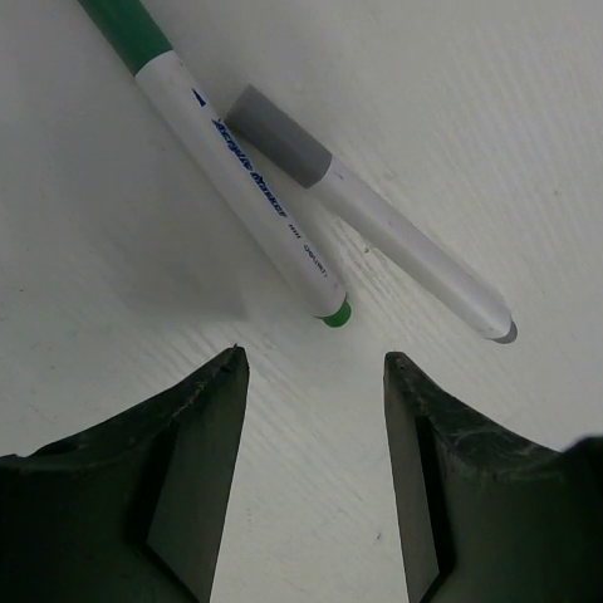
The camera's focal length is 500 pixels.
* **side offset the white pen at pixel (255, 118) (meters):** 0.015 to the left
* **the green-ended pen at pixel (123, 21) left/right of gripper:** left
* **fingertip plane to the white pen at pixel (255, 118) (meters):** 0.042
